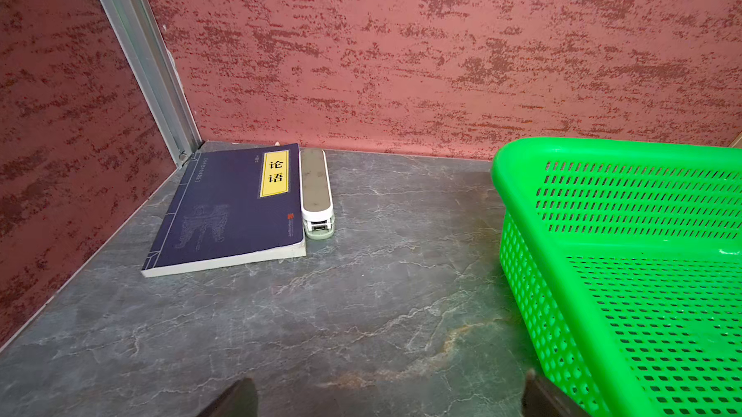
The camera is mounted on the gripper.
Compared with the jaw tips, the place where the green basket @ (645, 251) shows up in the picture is higher.
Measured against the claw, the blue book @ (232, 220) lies left.
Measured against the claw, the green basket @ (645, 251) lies right.
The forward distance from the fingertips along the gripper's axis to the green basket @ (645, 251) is 19.4 centimeters.
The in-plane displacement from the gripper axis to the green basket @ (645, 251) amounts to 27.3 centimeters right and 6.2 centimeters down.
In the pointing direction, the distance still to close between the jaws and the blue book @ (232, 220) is 18.9 centimeters.
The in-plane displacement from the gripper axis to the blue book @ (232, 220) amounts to 15.7 centimeters left and 2.6 centimeters down.
